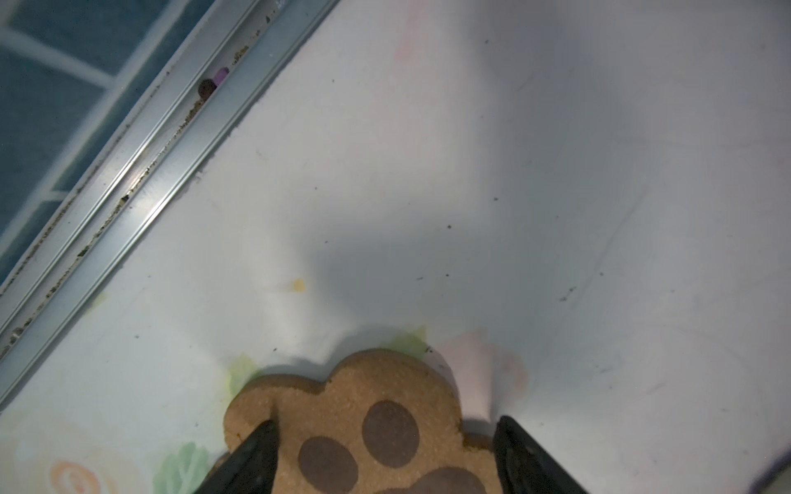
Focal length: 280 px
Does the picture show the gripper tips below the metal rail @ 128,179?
yes
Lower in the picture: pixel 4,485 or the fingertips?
pixel 4,485
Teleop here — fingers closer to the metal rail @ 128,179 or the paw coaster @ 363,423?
the paw coaster
